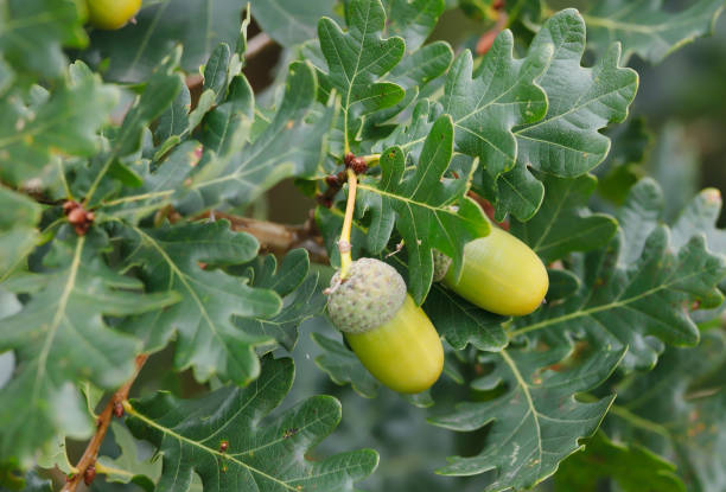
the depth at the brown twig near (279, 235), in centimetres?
Its depth is about 29.7 centimetres.
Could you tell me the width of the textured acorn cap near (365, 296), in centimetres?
About 1.7 centimetres, judging by the image.
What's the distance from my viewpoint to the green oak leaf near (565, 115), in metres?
0.248 metres, roughly.
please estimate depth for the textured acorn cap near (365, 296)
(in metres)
Around 0.237 metres.
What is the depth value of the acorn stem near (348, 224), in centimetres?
Maybe 23.6 centimetres.
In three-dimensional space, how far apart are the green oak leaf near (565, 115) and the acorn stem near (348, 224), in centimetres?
It comes to 5.4 centimetres.
